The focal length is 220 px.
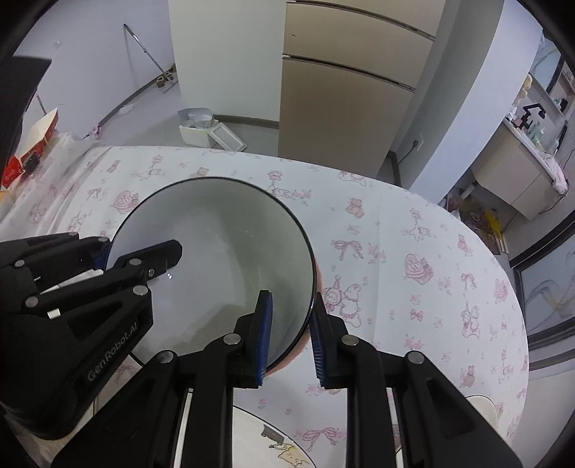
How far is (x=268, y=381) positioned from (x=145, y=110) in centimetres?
252.0

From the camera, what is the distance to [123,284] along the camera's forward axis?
0.08m

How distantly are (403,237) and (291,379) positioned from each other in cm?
20.7

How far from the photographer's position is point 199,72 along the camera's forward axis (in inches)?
44.76

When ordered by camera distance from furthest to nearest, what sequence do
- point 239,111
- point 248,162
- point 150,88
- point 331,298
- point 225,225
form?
point 150,88 → point 239,111 → point 248,162 → point 331,298 → point 225,225

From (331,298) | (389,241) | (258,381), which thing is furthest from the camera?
(389,241)

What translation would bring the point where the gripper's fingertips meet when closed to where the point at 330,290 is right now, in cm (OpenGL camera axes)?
(4.3, -1.3, -8.3)

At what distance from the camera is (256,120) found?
147.0cm

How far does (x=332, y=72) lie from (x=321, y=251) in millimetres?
759

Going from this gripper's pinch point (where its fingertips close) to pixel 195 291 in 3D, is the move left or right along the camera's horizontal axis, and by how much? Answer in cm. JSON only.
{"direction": "left", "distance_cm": 6.3}

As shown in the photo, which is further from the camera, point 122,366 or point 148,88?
point 148,88

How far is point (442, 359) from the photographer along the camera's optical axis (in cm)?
17.9

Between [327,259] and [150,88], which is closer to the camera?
[327,259]

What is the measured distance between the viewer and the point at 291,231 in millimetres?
125

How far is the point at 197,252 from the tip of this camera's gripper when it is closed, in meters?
0.07

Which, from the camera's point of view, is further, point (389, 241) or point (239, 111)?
point (239, 111)

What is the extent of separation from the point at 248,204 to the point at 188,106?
184.0cm

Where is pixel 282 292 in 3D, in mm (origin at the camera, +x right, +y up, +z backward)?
(-3, -30, -127)

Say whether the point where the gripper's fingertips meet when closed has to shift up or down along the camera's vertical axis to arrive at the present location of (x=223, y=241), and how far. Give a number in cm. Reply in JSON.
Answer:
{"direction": "up", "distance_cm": 3.6}

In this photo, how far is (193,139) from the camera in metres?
1.29

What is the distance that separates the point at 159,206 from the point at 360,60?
837 mm

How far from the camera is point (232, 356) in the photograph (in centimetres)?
7.0

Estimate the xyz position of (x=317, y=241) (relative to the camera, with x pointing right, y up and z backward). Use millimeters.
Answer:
(33, -1, -238)

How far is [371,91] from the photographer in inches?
25.80

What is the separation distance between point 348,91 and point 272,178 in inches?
27.19

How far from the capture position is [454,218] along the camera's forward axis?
0.912 ft

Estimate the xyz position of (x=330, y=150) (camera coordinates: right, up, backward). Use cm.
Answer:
(20.7, 42.4, -97.4)
